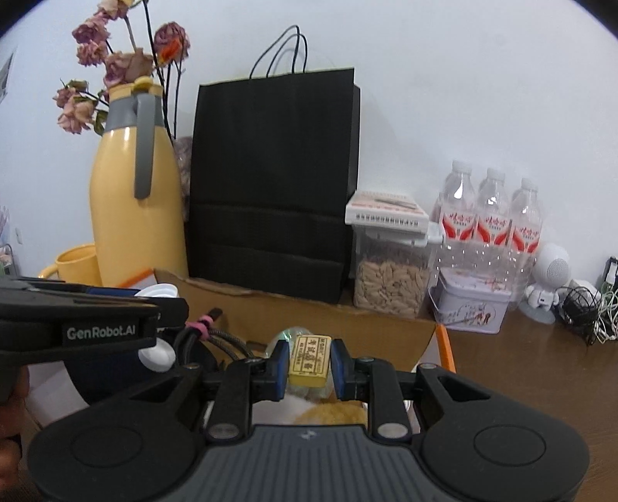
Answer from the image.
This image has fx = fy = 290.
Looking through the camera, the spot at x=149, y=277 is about 30.8 cm away.
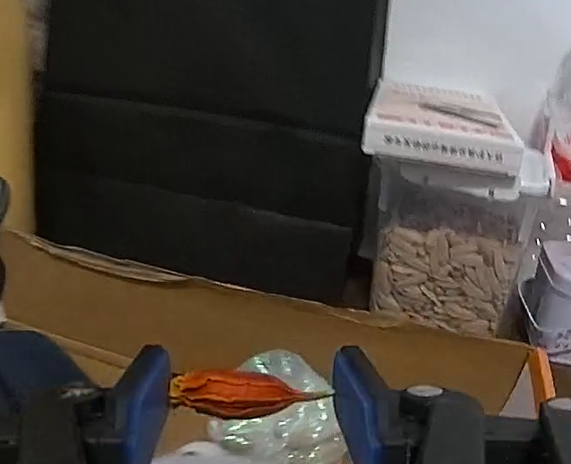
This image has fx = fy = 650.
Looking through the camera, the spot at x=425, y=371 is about 31.4 cm away.
